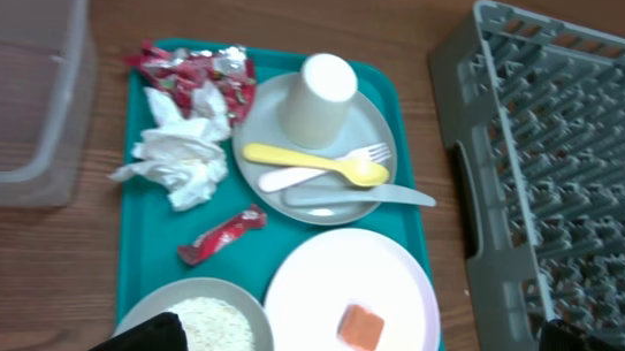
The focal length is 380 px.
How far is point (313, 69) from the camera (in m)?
0.36
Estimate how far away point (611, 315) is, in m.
0.48
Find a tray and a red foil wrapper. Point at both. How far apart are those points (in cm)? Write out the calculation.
Tray: pixel (158, 229), depth: about 34.5 cm
Red foil wrapper: pixel (250, 220), depth: about 36.6 cm
Gap in the image plane: about 8.0 cm
Depth gap = 36.6 - 34.5 = 2.1 cm
Total distance = sqrt(gap in the image plane^2 + depth gap^2) = sqrt(8.0^2 + 2.1^2) = 8.3 cm
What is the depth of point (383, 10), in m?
0.56
